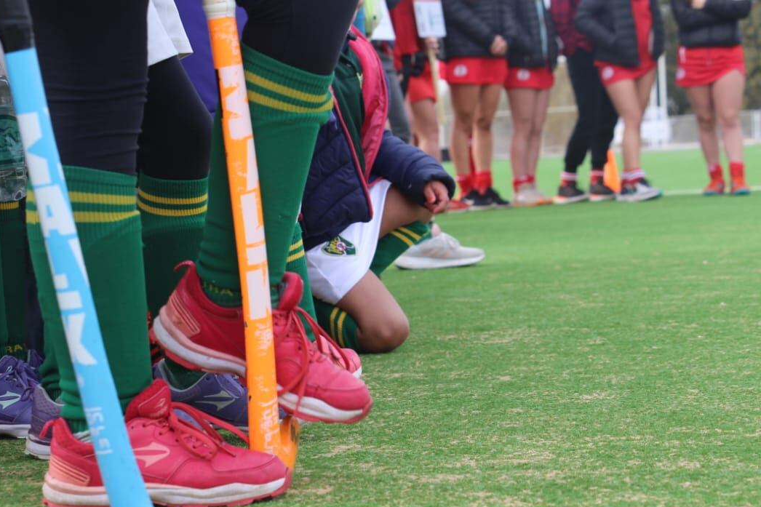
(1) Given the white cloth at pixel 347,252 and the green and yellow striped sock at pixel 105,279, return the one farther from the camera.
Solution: white cloth
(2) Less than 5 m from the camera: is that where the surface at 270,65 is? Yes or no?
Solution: Yes
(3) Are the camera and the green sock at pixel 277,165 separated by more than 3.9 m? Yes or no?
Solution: No
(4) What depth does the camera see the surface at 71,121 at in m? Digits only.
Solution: 1.91
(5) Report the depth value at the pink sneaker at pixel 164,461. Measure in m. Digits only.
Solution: 1.94
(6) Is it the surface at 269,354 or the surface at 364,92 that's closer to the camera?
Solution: surface at 269,354
